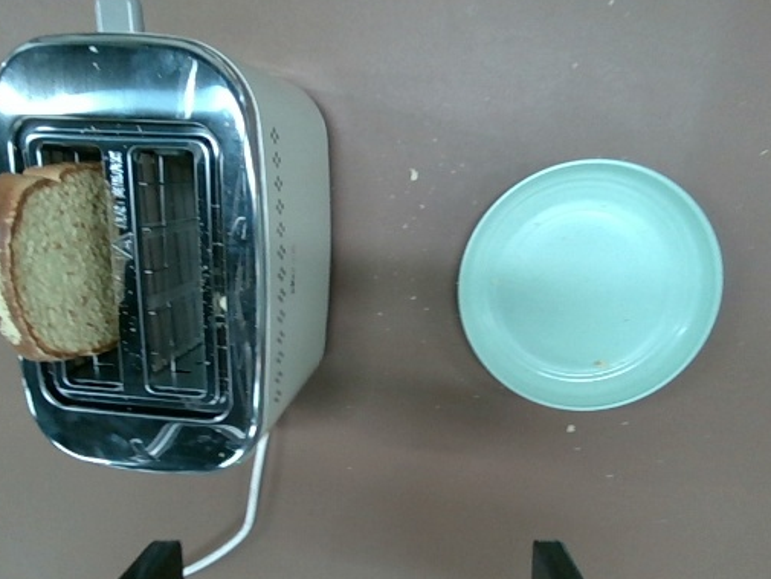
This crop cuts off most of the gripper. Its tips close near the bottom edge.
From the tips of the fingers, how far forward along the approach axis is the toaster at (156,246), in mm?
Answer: 187
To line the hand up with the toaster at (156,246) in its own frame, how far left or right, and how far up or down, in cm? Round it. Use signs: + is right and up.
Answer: -13, 9
